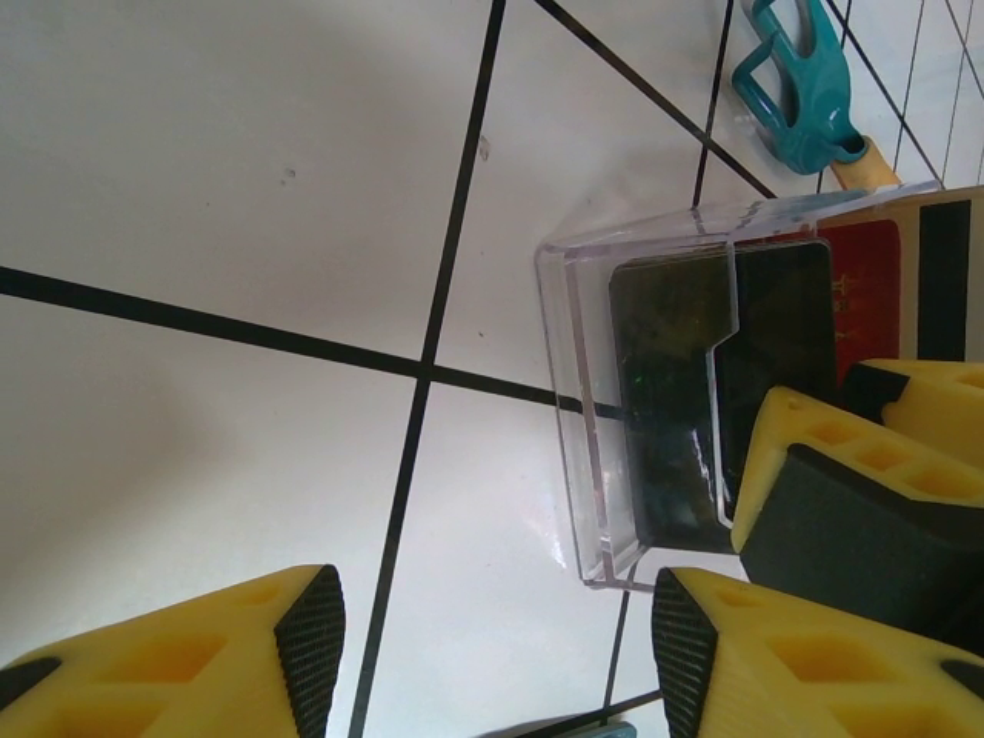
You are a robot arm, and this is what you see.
Query: In this picture, the dark rectangle at pixel <944, 223> is left of the gripper or right?
Result: right
Query: What is the forward (approach-axis) distance from the jaw tips to the dark rectangle at pixel <944, 223>?
Result: 11.4 centimeters
Query: In the tool frame, what's the up-or-down component of the offset to the dark rectangle at pixel <944, 223> from the tool axis?
Result: up by 3.2 centimeters
